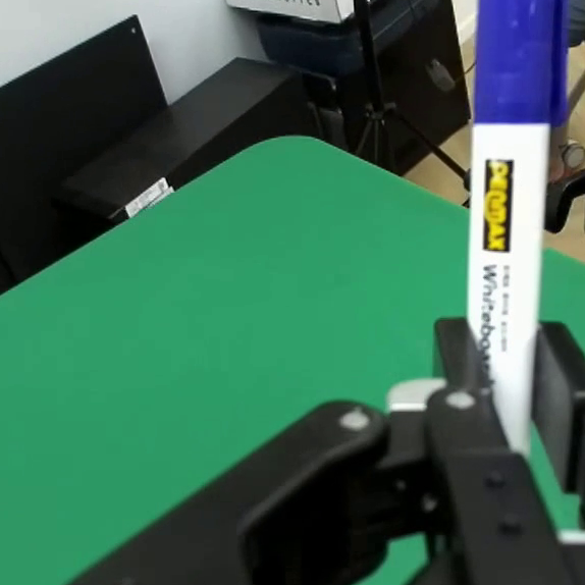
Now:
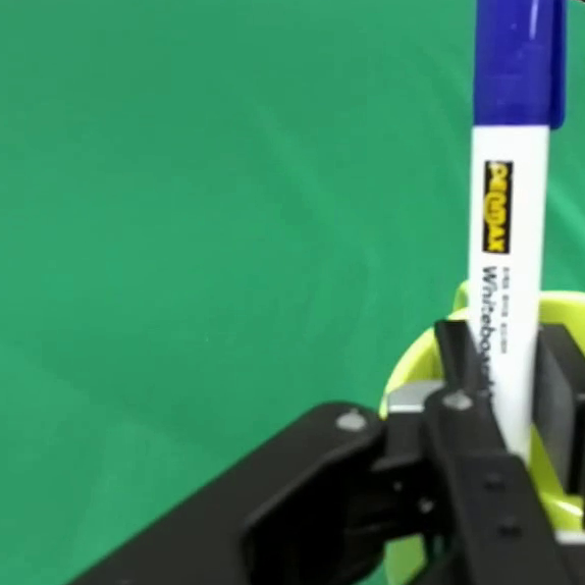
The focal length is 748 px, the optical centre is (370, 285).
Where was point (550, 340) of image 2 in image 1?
on the gripper
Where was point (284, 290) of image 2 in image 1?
out of view
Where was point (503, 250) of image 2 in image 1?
moved
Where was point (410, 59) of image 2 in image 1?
[376, 342]
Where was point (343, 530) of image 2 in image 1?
on the gripper
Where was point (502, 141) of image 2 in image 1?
moved
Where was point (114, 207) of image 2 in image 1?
out of view
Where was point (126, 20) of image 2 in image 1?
[106, 333]
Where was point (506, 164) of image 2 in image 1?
moved
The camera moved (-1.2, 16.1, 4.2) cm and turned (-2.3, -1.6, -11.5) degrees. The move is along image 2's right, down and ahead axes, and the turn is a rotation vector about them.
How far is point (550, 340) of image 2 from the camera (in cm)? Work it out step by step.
Match in image 1: it moves with the camera, so can't triangulate
Depth by eye ≈ 15.8 cm
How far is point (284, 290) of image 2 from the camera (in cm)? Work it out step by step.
Match in image 1: out of view, so can't triangulate
Depth by eye ≈ 32.2 cm
